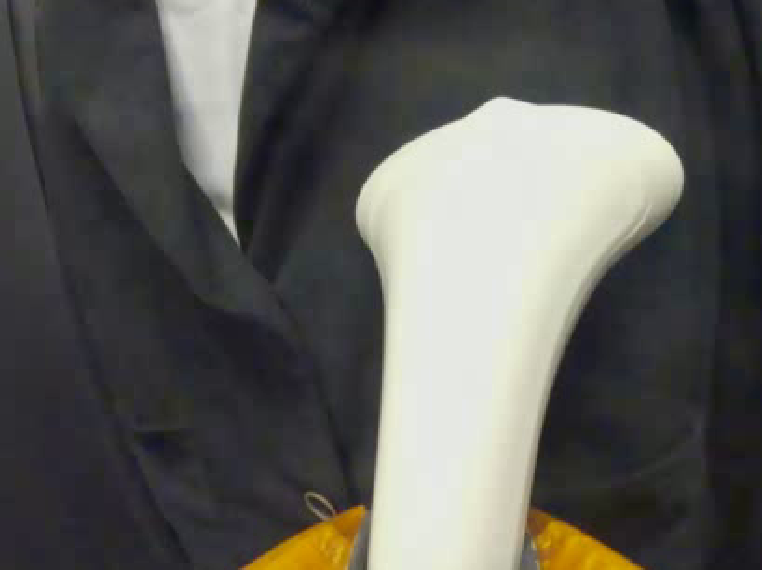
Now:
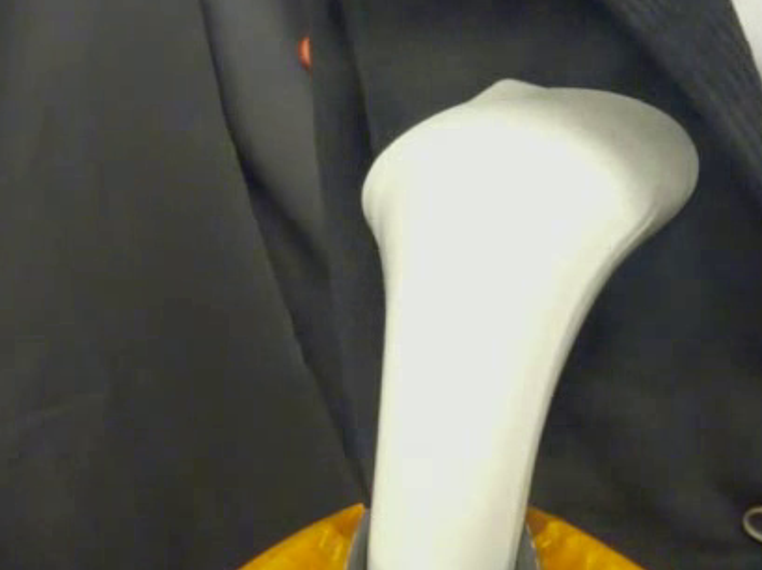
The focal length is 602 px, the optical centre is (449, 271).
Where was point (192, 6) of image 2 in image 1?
[17, 117]
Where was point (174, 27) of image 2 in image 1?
[2, 135]
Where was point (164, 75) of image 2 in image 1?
out of view
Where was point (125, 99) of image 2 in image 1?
out of view
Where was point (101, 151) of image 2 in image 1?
out of view
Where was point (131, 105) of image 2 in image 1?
out of view
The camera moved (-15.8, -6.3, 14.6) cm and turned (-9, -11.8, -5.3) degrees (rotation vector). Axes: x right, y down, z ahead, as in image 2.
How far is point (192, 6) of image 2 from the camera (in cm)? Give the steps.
In image 1: (17, 117)
Lens distortion: too large to triangulate
Depth: about 63.8 cm
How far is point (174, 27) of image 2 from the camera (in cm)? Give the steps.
In image 1: (2, 135)
Lens distortion: too large to triangulate
Depth: about 62.7 cm
